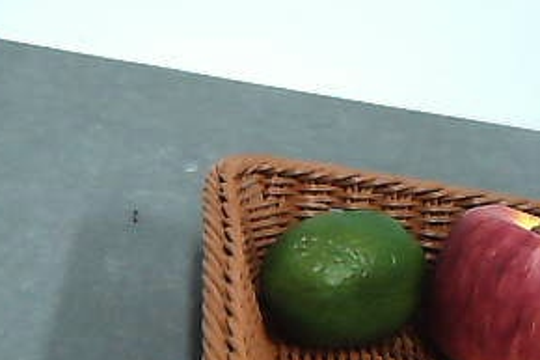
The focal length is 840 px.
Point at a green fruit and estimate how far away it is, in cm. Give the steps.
Location: (341, 275)
Edges: (261, 278), (421, 278)
Size in the image = 421 - 261 = 160 px
Physical size ≈ 6.9 cm
Depth = focal length * physical size / size in the image = 840 * 6.9 / 160 = 36.2 cm
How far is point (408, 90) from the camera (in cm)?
72.8
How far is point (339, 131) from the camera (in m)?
0.658
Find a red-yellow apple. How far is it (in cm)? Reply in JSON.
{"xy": [524, 282], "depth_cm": 33.1}
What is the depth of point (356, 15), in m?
0.696
